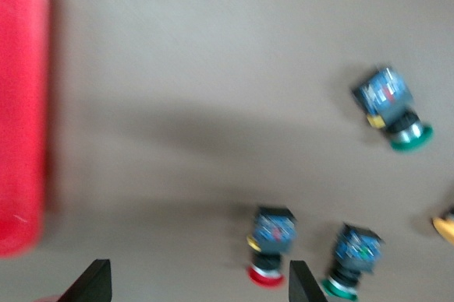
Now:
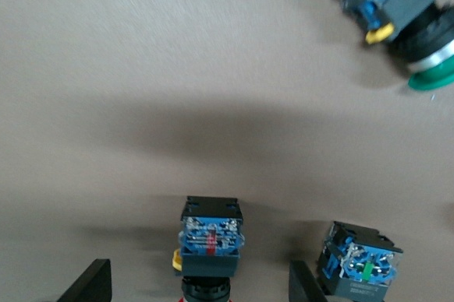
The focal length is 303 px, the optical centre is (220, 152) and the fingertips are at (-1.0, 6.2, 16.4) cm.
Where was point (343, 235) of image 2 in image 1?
[349, 230]
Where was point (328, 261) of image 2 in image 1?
[339, 247]
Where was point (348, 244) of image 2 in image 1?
[353, 236]
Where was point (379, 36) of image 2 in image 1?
[377, 124]
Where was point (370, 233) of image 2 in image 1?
[365, 230]
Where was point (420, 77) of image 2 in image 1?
[398, 144]
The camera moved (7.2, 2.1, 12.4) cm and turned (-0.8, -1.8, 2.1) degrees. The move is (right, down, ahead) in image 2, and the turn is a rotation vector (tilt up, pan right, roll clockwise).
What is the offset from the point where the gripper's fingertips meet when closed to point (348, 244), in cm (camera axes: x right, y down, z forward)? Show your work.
In image 1: (353, 236)
Lens distortion: small
With the camera's turn undone = (353, 236) rotated by (0.8, 1.8, -2.1) degrees = (367, 228)
Parallax in x = 367 − 348 = 19 px
Pixels from centre = 367 − 220 = 147 px
Depth = (focal length × move right − pixels from centre × move ahead) ÷ parallax = (303 × 7.2 − 147 × 12.4) ÷ 19 = (2181.6 − 1822.8) ÷ 19 = 358.8 ÷ 19 = 18.9 cm
Right of the camera = (x − centre x) × depth ÷ focal length = (348 − 220) × 18.9 ÷ 303 = 8.0 cm
Down from the camera = (y − centre y) × depth ÷ focal length = (244 − 152) × 18.9 ÷ 303 = 5.7 cm
From the fingertips = (right, down, depth) − fingertips = (8.0, 5.7, 18.9) − (-1.0, 6.2, 16.4) = (9.0, -0.5, 2.5) cm
Between the fingers? no
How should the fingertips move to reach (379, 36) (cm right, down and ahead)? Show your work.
In image 1: (377, 124)
Lens distortion: small
With the camera's turn undone = (377, 124) rotated by (0.8, 1.8, -2.1) degrees = (388, 113)
Parallax in y = 113 − 36 = 77 px
Pixels from centre = 113 − 152 = -39 px
Depth = (focal length × move down − pixels from centre × move ahead) ÷ parallax = (303 × 2.1 − (-39) × 12.4) ÷ 77 = (636.3 − (-483.6)) ÷ 77 = 1119.9 ÷ 77 = 14.5 cm
Right of the camera ≈ 7.7 cm
Down from the camera ≈ -5.7 cm
From the fingertips = (right, down, depth) − fingertips = (7.7, -5.7, 14.5) − (-1.0, 6.2, 16.4) = (8.7, -11.9, -1.9) cm
Between the fingers? no
